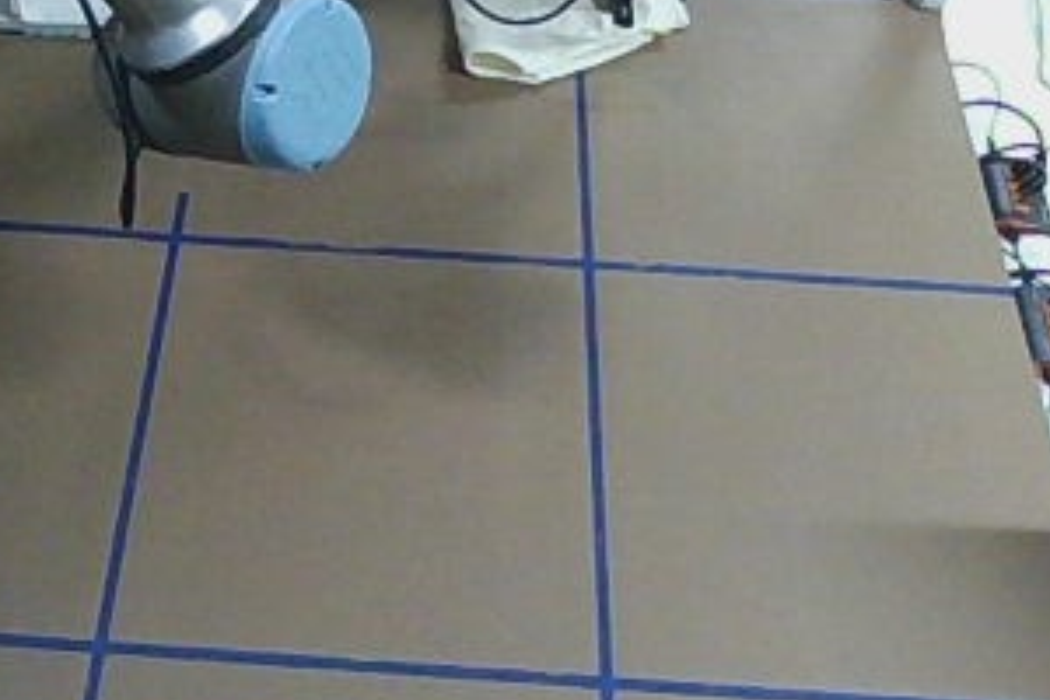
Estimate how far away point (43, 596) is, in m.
1.04
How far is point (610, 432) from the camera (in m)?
1.13
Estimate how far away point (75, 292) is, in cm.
121.5
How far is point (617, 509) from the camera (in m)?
1.09
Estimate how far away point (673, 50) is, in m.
1.40
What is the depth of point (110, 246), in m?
1.24
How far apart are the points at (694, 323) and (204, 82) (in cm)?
59.1
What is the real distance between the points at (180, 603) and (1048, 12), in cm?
127.4
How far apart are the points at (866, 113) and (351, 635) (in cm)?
77.4
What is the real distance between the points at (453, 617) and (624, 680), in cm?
14.0
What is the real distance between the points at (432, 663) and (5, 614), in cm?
34.2
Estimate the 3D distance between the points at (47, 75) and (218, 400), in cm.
44.1
